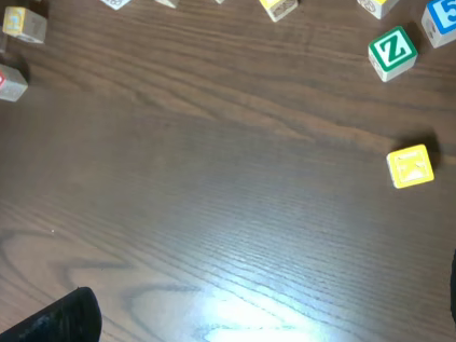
Query: To tow the cube at (x=412, y=173) toward the nearer side edge of the picture, do you pull it left?
Result: No.
Query: Which way does the cube at (x=412, y=173) travel if it's shoved inward, toward the photo's middle, left or right?
Result: Left.
